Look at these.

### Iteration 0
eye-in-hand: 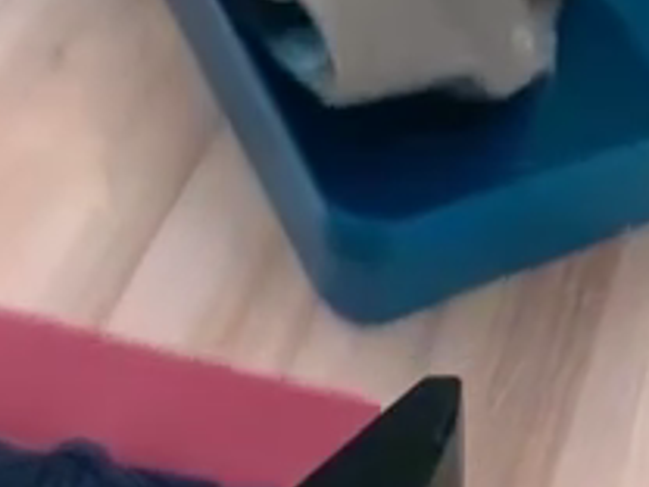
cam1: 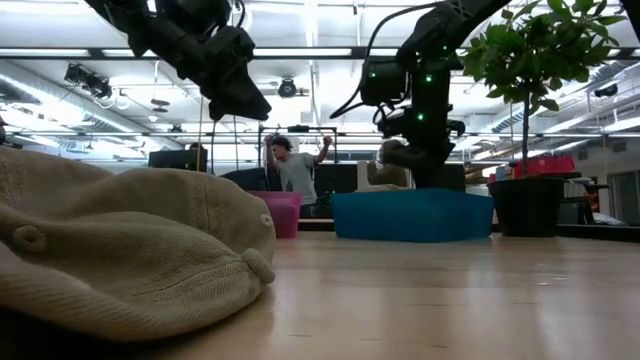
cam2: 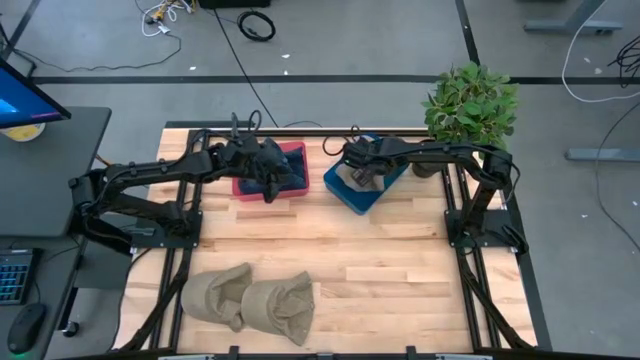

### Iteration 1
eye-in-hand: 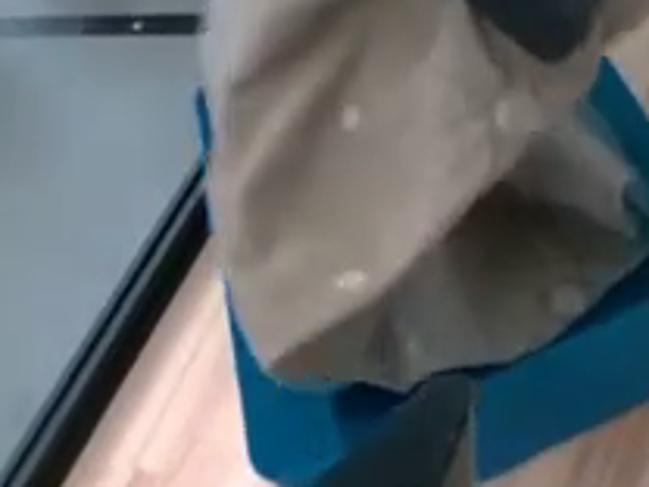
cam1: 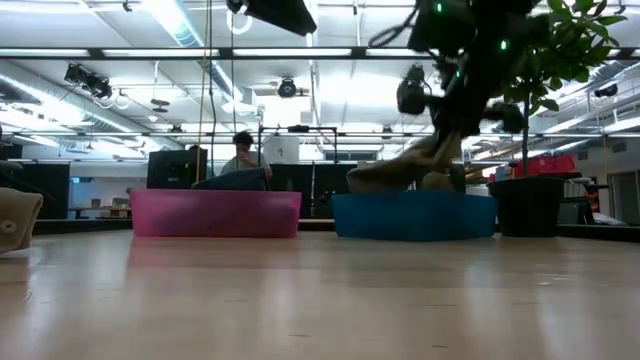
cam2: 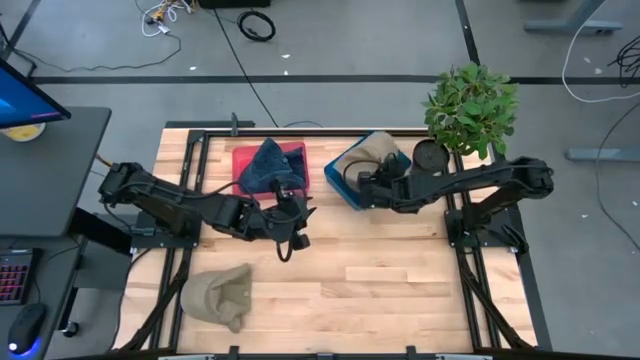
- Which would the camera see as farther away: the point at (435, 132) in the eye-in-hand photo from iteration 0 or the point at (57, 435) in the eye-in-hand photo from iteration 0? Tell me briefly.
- It's the point at (435, 132) in the eye-in-hand photo from iteration 0.
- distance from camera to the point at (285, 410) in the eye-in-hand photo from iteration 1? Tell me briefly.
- I'd estimate 40 cm.
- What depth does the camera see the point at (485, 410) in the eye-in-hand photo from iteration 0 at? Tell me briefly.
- Depth: 31 cm.
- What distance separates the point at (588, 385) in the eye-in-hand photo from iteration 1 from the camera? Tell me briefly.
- 36 cm, roughly.
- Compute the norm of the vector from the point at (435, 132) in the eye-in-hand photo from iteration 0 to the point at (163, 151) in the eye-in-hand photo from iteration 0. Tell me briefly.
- That's roughly 10 cm.
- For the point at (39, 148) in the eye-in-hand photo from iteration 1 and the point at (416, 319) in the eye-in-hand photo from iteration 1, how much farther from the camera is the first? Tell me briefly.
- By about 213 cm.
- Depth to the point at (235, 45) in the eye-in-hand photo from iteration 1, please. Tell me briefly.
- Estimated at 34 cm.
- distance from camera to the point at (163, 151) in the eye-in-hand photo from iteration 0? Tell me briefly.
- Roughly 36 cm from the viewpoint.
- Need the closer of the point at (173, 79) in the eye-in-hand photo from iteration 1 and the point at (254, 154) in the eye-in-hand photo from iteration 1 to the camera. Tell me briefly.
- The point at (254, 154) in the eye-in-hand photo from iteration 1.
